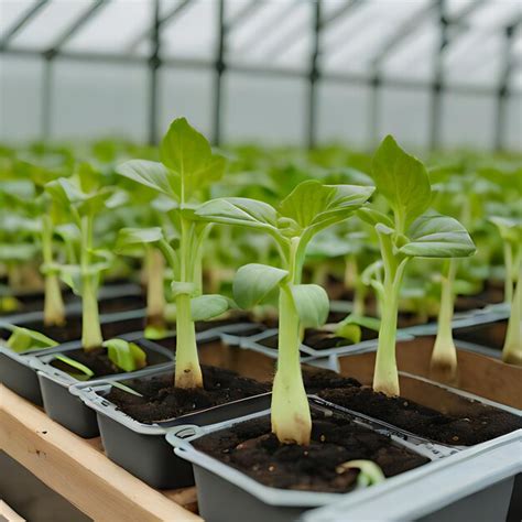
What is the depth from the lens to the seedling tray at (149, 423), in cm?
38.2
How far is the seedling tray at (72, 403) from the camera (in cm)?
44.0
